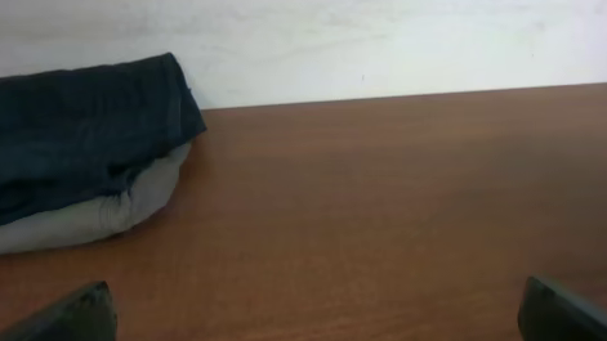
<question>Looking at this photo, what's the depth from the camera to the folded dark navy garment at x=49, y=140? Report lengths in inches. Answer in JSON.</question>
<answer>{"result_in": 16.7}</answer>
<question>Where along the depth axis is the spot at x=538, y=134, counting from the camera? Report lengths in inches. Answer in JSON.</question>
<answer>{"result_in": 20.2}</answer>
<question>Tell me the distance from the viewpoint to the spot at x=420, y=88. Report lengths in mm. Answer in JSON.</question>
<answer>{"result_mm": 627}</answer>
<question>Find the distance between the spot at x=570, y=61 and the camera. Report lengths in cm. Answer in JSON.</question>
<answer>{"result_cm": 62.3}</answer>
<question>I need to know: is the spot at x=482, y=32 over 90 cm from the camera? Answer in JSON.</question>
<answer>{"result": false}</answer>
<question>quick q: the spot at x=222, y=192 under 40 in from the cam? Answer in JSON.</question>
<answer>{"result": true}</answer>
